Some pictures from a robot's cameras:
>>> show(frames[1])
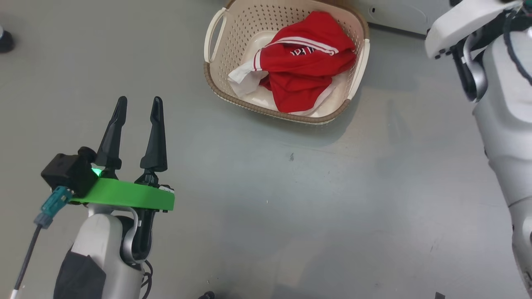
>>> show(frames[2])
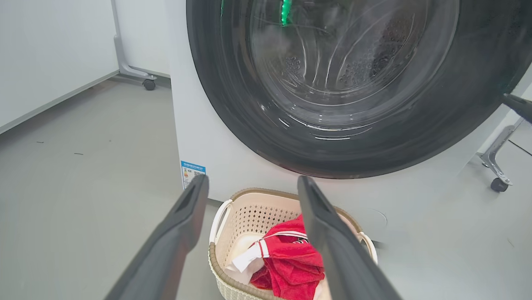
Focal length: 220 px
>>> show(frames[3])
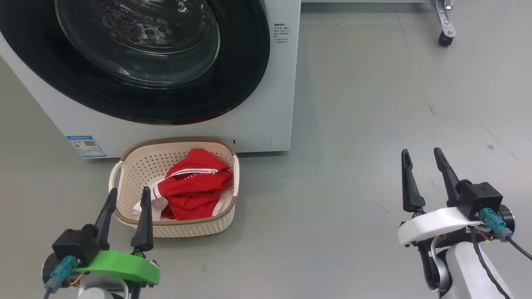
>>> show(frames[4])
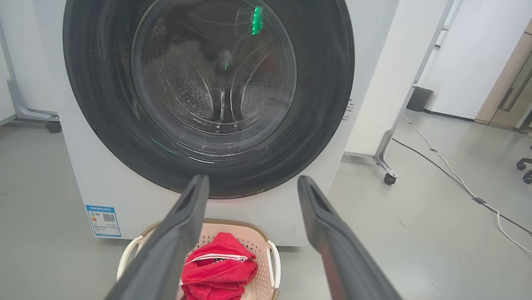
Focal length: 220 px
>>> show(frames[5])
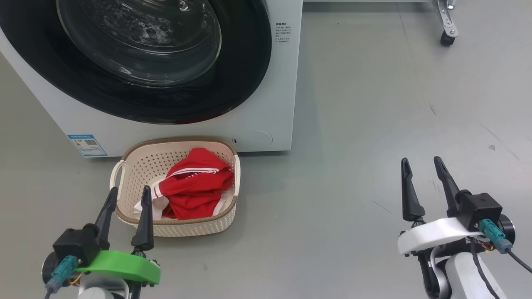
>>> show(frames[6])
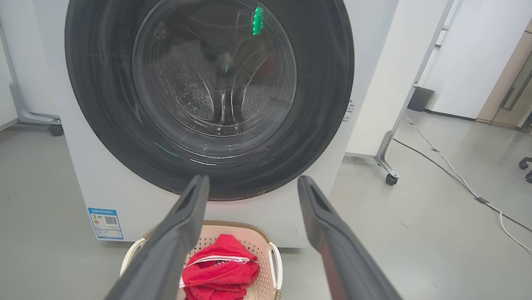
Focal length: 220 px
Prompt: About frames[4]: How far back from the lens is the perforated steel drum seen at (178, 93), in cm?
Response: 45.3

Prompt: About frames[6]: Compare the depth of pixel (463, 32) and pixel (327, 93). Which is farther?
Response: pixel (463, 32)

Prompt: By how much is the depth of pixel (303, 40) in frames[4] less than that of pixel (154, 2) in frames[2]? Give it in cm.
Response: 47.9

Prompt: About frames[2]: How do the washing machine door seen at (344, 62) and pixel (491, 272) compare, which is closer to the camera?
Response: washing machine door seen at (344, 62)

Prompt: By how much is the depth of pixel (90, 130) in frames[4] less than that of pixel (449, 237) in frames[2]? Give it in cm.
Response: 26.4

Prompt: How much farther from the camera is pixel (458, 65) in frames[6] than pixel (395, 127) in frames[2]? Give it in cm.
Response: 199.6

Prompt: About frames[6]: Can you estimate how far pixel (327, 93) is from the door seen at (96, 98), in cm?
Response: 40.3

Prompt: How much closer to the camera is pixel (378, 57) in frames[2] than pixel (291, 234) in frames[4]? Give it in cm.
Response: 23.5

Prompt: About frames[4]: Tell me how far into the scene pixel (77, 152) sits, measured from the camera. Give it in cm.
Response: 43.0

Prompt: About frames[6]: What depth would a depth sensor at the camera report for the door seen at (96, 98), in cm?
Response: 37.5

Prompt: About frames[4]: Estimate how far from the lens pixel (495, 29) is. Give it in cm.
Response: 221.6

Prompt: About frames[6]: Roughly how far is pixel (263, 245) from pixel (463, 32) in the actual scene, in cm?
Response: 295.6

